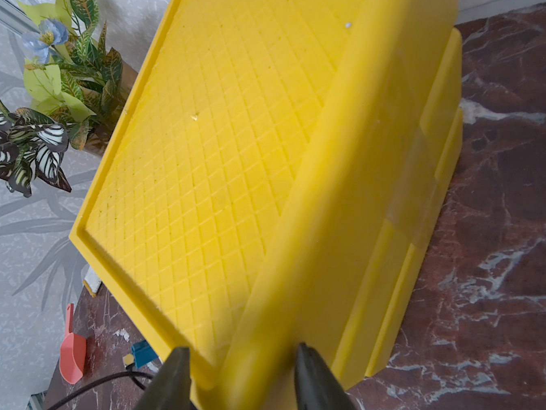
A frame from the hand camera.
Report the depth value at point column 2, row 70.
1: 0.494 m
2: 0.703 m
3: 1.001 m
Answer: 1
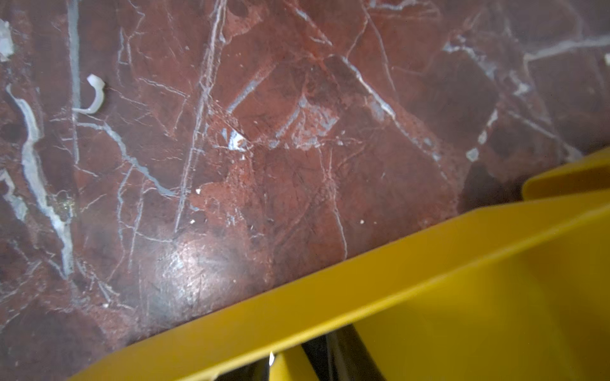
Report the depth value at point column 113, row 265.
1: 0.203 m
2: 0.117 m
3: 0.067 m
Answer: 2
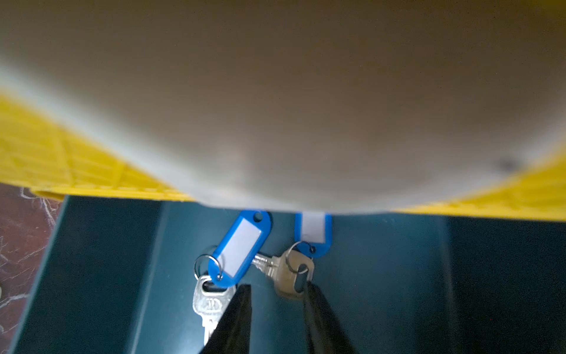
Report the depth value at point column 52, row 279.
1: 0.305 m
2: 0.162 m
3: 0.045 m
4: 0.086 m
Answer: 4
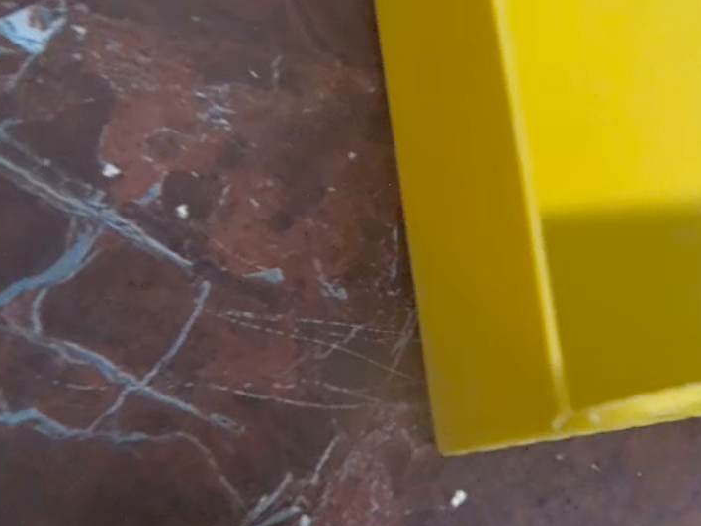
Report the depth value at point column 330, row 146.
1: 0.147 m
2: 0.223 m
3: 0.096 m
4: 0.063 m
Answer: 1
